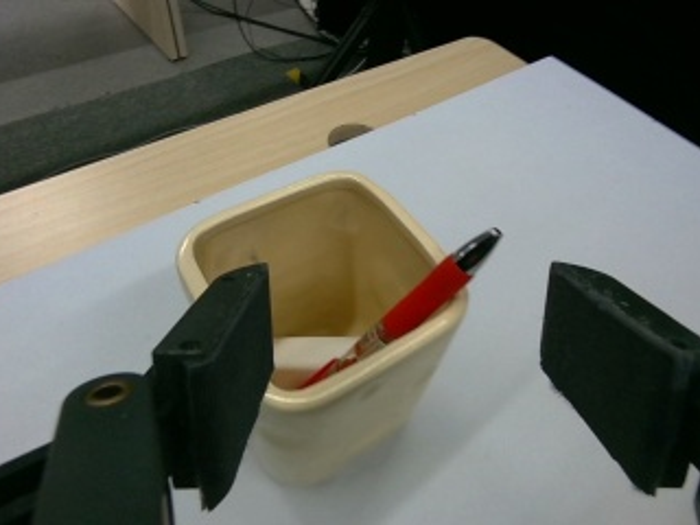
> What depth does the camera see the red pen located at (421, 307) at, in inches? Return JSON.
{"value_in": 6.4}
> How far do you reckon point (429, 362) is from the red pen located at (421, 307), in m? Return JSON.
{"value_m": 0.025}
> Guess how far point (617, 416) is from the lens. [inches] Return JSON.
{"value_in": 3.0}
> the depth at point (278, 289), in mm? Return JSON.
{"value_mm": 225}
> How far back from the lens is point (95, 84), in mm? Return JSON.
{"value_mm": 1497}
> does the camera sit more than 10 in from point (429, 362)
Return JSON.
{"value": false}
